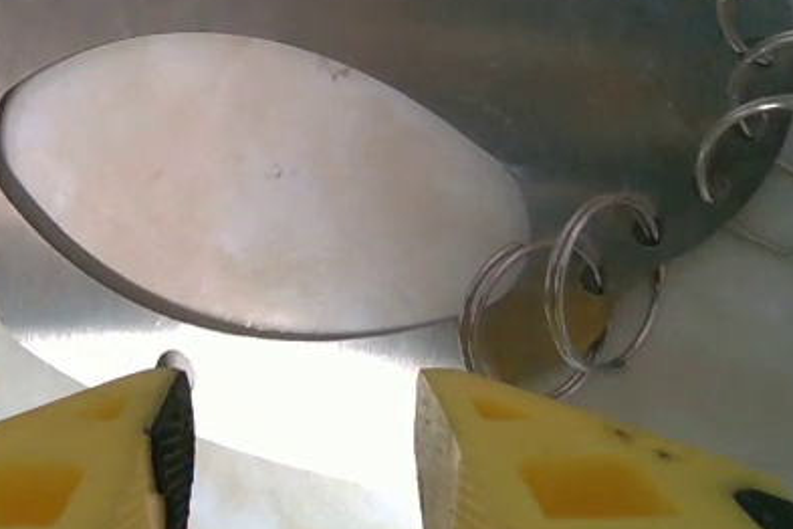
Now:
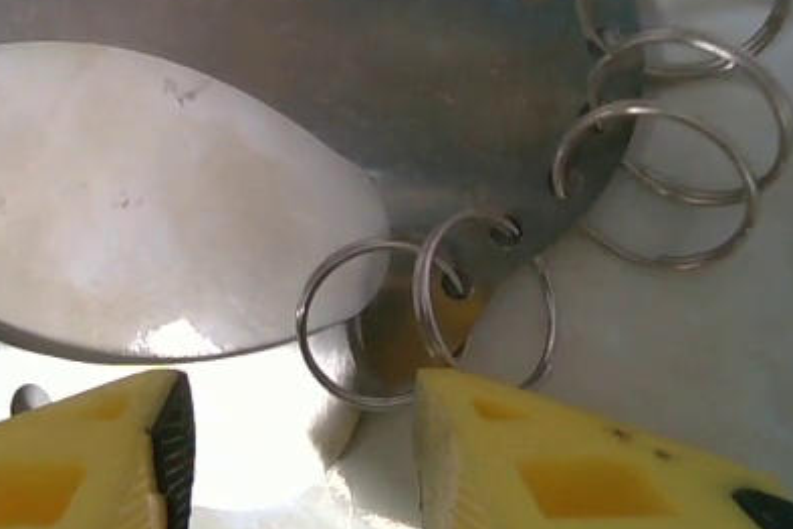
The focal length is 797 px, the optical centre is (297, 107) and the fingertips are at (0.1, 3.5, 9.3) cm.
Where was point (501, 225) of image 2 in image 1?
[643, 222]
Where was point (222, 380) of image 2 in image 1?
[363, 355]
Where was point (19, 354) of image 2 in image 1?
[164, 321]
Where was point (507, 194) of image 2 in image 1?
[650, 193]
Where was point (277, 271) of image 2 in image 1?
[426, 242]
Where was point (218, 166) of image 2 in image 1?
[369, 139]
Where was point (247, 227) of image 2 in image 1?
[396, 202]
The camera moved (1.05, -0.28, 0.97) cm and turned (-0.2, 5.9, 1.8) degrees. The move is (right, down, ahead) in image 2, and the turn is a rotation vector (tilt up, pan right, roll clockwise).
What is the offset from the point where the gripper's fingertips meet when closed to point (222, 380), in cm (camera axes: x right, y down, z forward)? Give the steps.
Same point in image 1: (363, 355)
Lens distortion: small
Without the rotation = (363, 355) rotated by (0.2, -5.9, -1.8) degrees = (288, 350)
Shift in x = 288 - 222 = 66 px
Pixels from centre = 288 - 297 = -9 px
Depth = (focal length · move right - pixels from centre · move ahead) / shift = (797 · 1.05 - (-9) · 0.97) / 66 = (836.85 - (-8.73)) / 66 = 845.58 / 66 = 12.8 cm
Right of the camera = (x - centre x) · depth / focal length = (222 - 297) · 12.8 / 797 = -1.2 cm
Down from the camera = (y - centre y) · depth / focal length = (380 - 107) · 12.8 / 797 = 4.4 cm
Offset = (right, down, depth) - fingertips = (-1.2, 4.4, 12.8) - (0.1, 3.5, 9.3) = (-1.3, 0.9, 3.5) cm
Is that point where the fingertips would close? no
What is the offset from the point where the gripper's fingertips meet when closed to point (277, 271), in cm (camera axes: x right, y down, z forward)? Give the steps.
Same point in image 1: (426, 242)
Lens distortion: small
Without the rotation = (426, 242) rotated by (0.2, -5.9, -1.8) degrees = (347, 235)
Shift in x = 347 - 277 = 70 px
Pixels from centre = 347 - 297 = 50 px
Depth = (focal length · move right - pixels from centre · move ahead) / shift = (797 · 1.05 - 50 · 0.97) / 70 = (836.85 - 48.5) / 70 = 788.35 / 70 = 11.3 cm
Right of the camera = (x - centre x) · depth / focal length = (277 - 297) · 11.3 / 797 = -0.3 cm
Down from the camera = (y - centre y) · depth / focal length = (271 - 107) · 11.3 / 797 = 2.3 cm
Offset = (right, down, depth) - fingertips = (-0.3, 2.3, 11.3) - (0.1, 3.5, 9.3) = (-0.4, -1.2, 2.0) cm
Is that point where the fingertips would close? no
